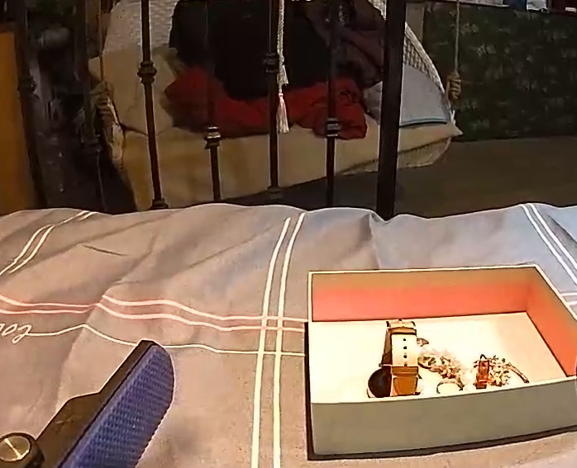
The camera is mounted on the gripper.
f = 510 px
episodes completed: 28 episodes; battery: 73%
- distance from camera to the spot at pixel (412, 96)?
- 1.56 meters.
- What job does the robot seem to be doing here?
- Handling jewellery in a box
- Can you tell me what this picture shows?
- An open box holding a watch and some jewellery sits on a grey bed cover with white and pink stripes, with a blue-padded gripper finger at the lower left and a metal bed frame behind.
- in the picture how much farther away the spot at pixel (244, 409) is than the open grey box at pixel (436, 428)
- 0.05 meters.
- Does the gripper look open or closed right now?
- Open, as far as visible
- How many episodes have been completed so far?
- 28 episodes have been completed.
